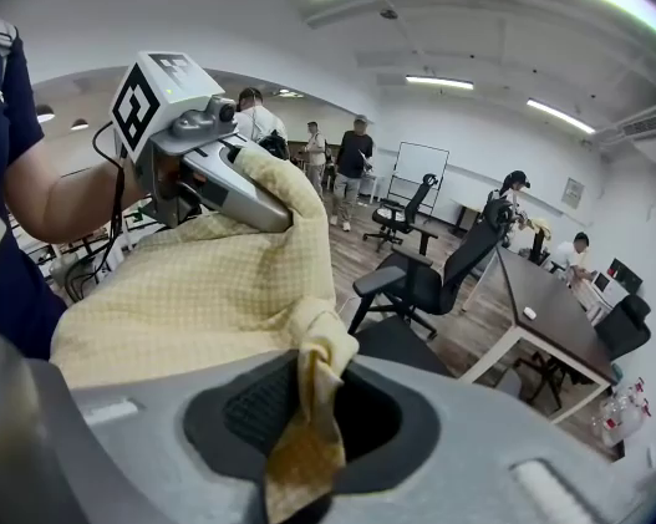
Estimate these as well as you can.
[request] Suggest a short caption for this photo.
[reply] Grippers holding a checked cloth
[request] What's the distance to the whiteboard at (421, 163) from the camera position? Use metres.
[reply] Around 4.29 m
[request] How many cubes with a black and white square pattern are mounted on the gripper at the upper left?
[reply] There is one patterned cube.
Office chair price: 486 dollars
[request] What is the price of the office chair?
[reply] The office chair costs 486 dollars.
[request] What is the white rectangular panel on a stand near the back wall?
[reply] A whiteboard
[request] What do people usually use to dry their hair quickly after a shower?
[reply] A hair dryer
